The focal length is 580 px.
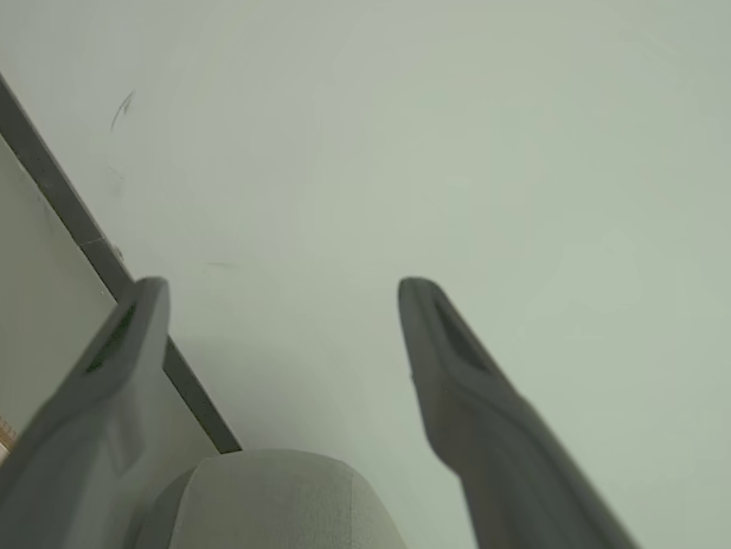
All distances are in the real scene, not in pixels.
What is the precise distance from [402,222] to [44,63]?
0.525 meters

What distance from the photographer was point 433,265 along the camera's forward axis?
875mm

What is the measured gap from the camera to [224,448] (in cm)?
111.5

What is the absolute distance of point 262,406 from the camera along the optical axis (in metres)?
1.050

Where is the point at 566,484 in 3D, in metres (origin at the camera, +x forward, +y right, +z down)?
(0.067, 0.022, 0.023)

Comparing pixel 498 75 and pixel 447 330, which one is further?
pixel 498 75

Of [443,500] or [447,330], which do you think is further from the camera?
[443,500]

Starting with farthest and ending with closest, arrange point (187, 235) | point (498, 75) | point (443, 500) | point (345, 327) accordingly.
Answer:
point (443, 500) > point (345, 327) > point (187, 235) > point (498, 75)

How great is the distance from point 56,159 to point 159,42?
0.770 feet

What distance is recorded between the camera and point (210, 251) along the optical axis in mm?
854

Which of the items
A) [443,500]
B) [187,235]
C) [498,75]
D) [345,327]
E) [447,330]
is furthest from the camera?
[443,500]

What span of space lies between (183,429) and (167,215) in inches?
16.50

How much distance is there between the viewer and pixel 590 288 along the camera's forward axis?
90.7 cm

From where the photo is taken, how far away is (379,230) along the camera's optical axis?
0.842 m

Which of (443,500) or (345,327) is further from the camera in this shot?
(443,500)

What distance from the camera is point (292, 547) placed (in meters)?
0.661

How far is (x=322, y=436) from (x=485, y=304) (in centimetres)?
41.2

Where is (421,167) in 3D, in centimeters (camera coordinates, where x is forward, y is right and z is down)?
(78.8, 7.4, -14.5)

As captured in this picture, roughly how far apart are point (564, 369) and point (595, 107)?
449 millimetres

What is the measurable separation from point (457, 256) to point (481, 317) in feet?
0.398

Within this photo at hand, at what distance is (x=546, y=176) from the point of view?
2.623 ft

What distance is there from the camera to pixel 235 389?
1024 millimetres

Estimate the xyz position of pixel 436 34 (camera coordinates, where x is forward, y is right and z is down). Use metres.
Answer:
(0.692, 0.085, -0.288)
